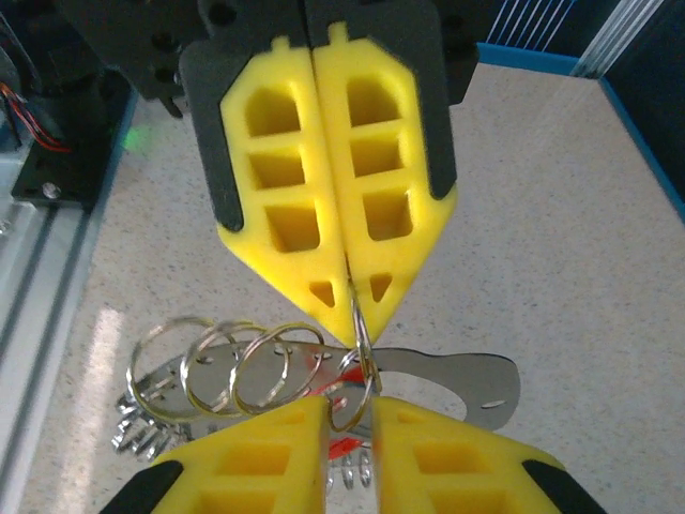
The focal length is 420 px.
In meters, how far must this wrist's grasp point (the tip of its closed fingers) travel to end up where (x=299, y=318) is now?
0.29

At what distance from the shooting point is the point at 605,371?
41.2cm

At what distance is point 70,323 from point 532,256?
1.512ft

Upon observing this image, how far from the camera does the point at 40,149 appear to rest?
40.8 cm

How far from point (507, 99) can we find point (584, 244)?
0.27m

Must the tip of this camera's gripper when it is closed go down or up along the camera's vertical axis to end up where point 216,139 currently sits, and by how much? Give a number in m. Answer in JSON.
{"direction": "up", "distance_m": 0.059}

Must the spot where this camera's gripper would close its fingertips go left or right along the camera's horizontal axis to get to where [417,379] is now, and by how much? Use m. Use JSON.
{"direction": "right", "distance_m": 0.064}

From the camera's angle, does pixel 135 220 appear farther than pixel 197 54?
Yes

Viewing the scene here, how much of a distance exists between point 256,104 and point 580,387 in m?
0.42

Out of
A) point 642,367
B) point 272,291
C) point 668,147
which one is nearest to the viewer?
point 272,291

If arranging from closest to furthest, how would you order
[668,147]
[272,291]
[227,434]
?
[227,434] → [272,291] → [668,147]

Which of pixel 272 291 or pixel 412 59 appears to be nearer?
pixel 412 59

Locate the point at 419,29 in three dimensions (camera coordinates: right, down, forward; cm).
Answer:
(1.5, -4.6, 8.2)

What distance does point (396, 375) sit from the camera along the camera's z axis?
0.37 m

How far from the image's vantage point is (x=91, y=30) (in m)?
0.09

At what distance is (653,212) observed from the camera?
0.56m

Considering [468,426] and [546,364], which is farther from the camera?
[546,364]

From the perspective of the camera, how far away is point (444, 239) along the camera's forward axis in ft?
1.52

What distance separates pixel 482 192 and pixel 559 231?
103 mm

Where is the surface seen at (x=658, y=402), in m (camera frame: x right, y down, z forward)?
(0.308, 0.138, 0.406)

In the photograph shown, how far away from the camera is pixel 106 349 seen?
334 mm

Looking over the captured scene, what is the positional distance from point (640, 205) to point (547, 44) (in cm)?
35.9

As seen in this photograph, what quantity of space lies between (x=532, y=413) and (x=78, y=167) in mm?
488

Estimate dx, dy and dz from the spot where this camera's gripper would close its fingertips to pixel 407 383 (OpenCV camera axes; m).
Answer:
(0.054, 0.073, 0.275)

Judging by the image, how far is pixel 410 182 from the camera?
0.09 meters

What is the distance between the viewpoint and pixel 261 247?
0.282ft

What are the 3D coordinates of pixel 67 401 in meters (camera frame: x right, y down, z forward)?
(-0.206, 0.104, 0.309)
